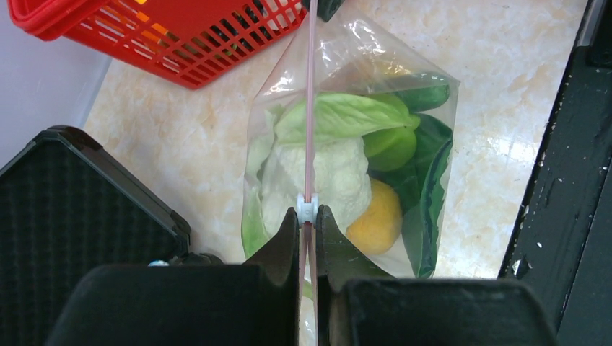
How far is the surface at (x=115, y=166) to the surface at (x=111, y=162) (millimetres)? 7 millimetres
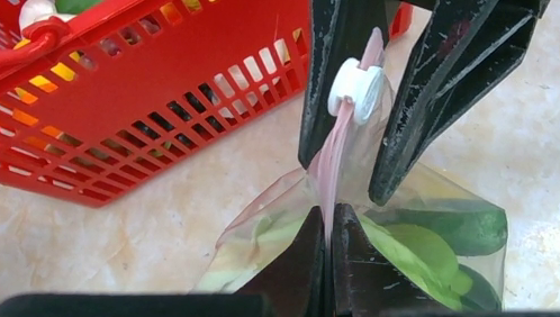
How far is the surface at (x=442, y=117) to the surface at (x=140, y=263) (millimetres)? 395 millimetres
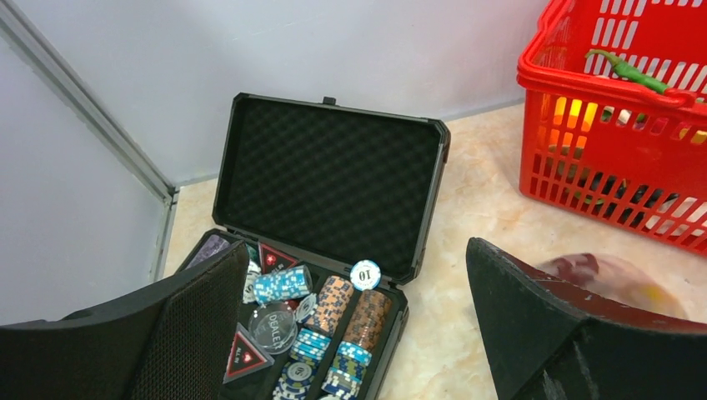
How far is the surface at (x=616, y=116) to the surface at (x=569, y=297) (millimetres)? 375 millimetres
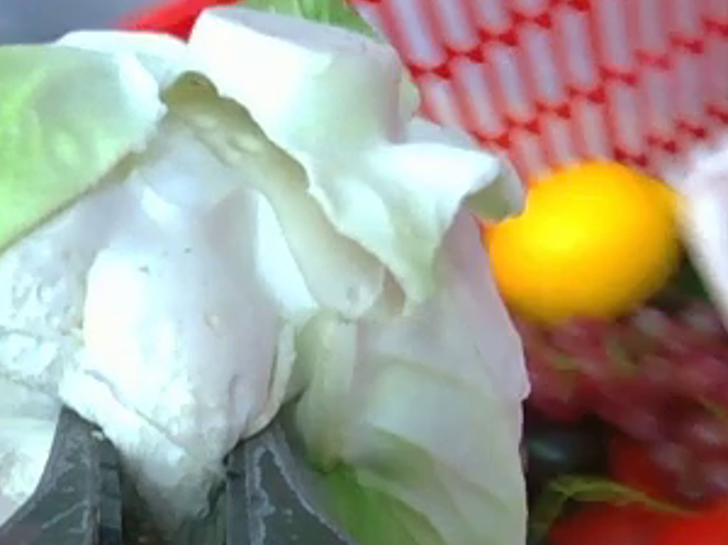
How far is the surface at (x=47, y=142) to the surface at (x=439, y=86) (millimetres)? 327 millimetres
